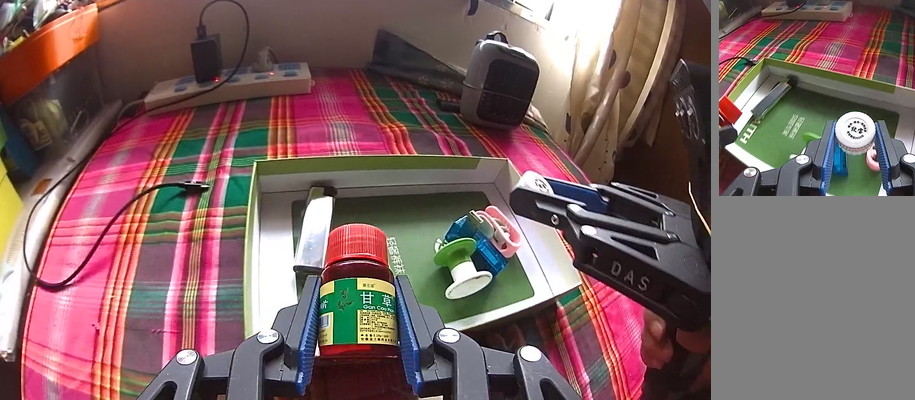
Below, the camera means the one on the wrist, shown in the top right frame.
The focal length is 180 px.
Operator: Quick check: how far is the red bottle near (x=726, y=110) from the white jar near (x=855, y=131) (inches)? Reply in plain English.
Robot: A straight line from the red bottle near (x=726, y=110) to the white jar near (x=855, y=131) would be 4.8 inches long.
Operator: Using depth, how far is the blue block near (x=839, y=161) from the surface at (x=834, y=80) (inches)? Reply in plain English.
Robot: The surface at (x=834, y=80) lies at a distance from the blue block near (x=839, y=161) of about 4.2 inches.
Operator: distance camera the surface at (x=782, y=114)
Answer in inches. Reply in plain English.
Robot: The camera sees the surface at (x=782, y=114) at a depth of 9.2 inches.
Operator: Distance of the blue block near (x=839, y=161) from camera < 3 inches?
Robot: Nope.
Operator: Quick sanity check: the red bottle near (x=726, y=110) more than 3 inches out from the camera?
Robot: Yep.
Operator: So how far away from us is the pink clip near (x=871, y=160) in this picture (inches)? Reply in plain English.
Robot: The camera sees the pink clip near (x=871, y=160) at a depth of 6.1 inches.
